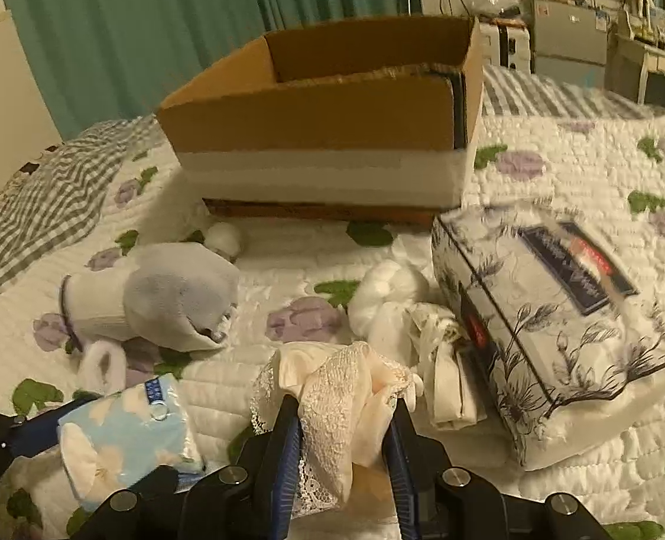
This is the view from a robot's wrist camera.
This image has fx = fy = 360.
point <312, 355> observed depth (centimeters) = 12
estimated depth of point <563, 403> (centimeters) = 10
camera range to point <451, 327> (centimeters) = 15
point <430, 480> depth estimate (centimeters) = 7
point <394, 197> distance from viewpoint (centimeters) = 23
